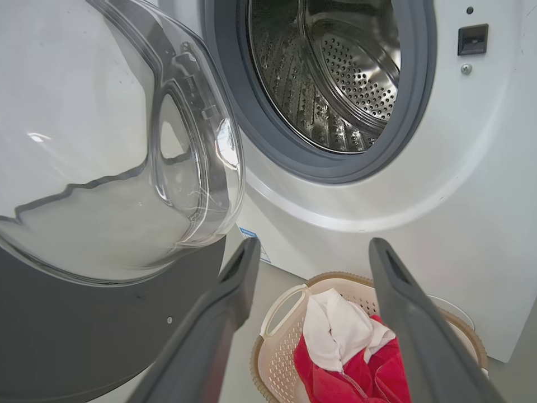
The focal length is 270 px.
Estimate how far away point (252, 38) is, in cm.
45.6
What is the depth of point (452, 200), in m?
0.310
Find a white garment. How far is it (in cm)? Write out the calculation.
Position in the image: (342, 332)
Edges: (316, 364), (360, 307)
Apparent span = √((360 − 316)² + (364 − 307)²) = 72 px
Actual span ≈ 10.7 cm
Depth = focal length × actual span ÷ apparent span = 270 × 10.7 ÷ 72 = 40.1 cm
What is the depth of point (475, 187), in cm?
28.6
